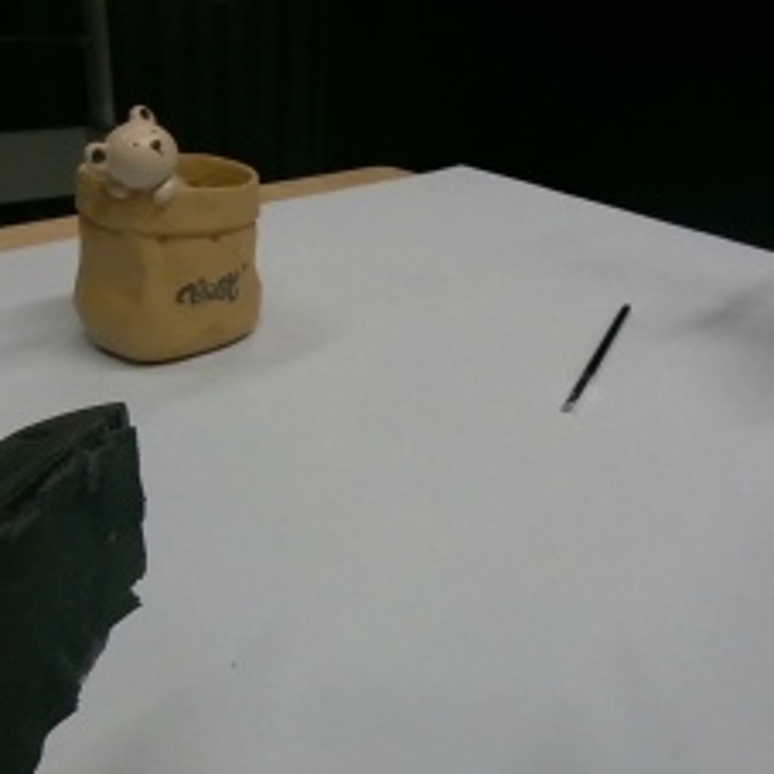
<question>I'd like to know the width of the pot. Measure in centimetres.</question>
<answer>Approx. 7.3 cm.</answer>
